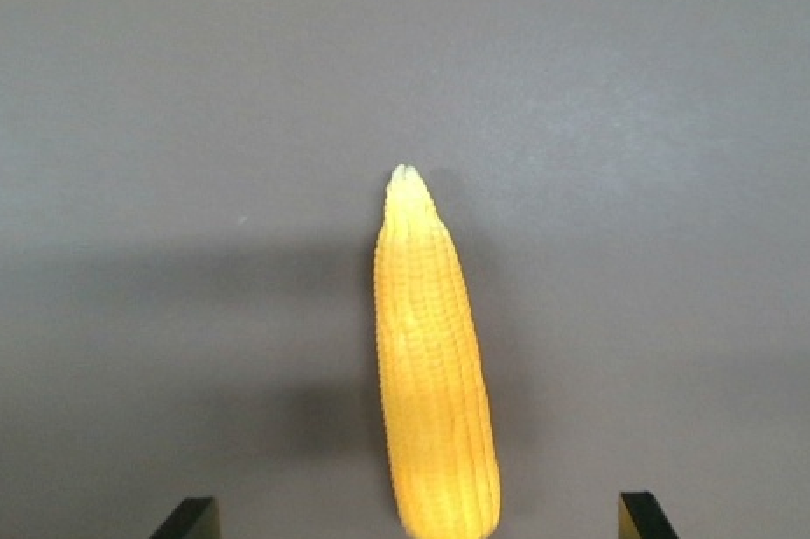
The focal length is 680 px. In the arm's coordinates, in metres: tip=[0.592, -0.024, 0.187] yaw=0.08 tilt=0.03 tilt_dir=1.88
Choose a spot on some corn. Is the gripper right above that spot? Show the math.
Corn: pixel (432, 371)
Going straight down, the gripper lands at: (441, 367)
Offset right in the picture ≈ -0.004 m
Offset up in the picture ≈ -0.002 m
Picture right, in the arm's axes = (cos(yaw), sin(yaw)) = (cos(0.08), sin(0.08)) = (0.997, 0.080)
Picture up, in the arm's axes = (-sin(yaw), cos(yaw)) = (-0.080, 0.997)
Move = offset right · picture right + offset up · picture up = -0.004 · (0.997, 0.080) + (-0.002) · (-0.080, 0.997) = (-0.004, -0.002) m
Target = tip + move = (0.592, -0.024) + (-0.004, -0.002) = (0.588, -0.026) m
Distance to move = √((-0.004)² + (-0.002)²) = 0.004 m
Lined up (within 0.02 m)? 0.004 < 0.02, so yes
